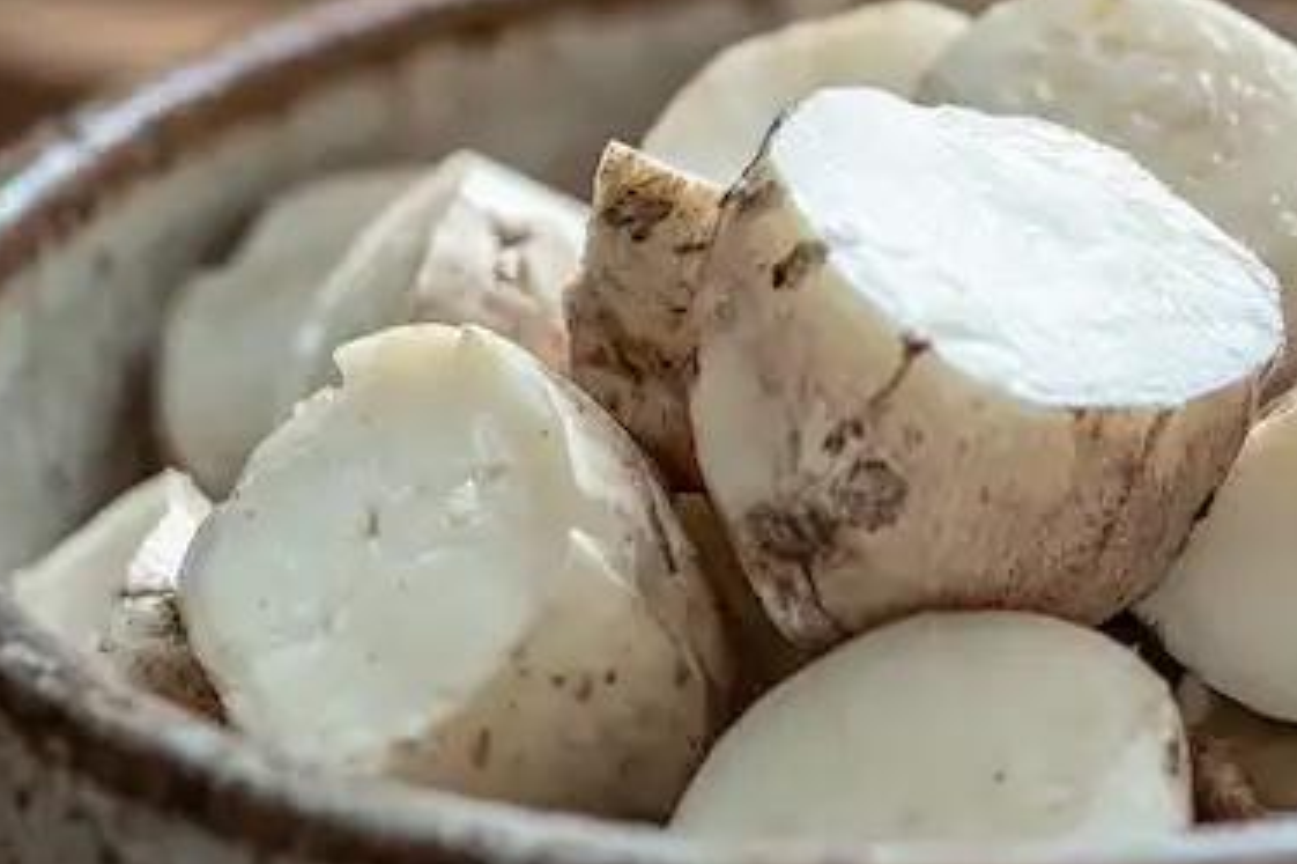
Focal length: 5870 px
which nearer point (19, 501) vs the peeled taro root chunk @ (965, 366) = The peeled taro root chunk @ (965, 366).
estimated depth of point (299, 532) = 16.0 inches.
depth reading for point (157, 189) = 18.6 inches.
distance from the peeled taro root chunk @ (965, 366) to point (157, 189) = 4.1 inches.
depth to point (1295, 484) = 16.0 inches.
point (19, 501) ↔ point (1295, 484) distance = 4.4 inches.
